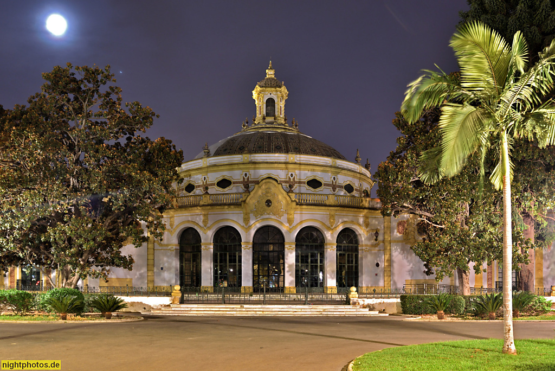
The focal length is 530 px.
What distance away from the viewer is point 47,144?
2669 cm

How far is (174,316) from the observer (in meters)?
26.3

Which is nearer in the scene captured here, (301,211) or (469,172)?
(469,172)

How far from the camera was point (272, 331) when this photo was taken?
18.9 meters

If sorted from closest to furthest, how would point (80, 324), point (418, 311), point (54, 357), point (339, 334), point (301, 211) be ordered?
point (54, 357) < point (339, 334) < point (80, 324) < point (418, 311) < point (301, 211)

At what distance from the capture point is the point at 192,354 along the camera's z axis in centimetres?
1338

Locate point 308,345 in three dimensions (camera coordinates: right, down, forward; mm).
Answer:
(887, 4621, 15203)

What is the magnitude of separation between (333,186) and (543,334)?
27.4 meters

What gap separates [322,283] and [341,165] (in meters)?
11.0

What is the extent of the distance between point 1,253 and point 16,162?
189 inches

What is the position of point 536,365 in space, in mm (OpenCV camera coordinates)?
(5525, 3848, 11211)

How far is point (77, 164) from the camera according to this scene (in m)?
28.5

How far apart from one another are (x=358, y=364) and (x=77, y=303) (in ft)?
52.5

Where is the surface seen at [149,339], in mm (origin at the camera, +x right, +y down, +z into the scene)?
(-3958, 4781, 16281)

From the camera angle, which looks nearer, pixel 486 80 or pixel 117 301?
pixel 486 80

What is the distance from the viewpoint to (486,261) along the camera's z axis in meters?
33.3

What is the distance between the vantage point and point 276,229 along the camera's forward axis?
38.9 metres

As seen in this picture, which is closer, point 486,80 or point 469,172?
point 486,80

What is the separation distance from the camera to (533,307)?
24578 mm

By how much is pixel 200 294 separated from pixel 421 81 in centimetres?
2418

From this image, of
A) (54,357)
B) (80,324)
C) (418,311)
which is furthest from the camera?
(418,311)

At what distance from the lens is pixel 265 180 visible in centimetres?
3838

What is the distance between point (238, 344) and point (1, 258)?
61.5ft
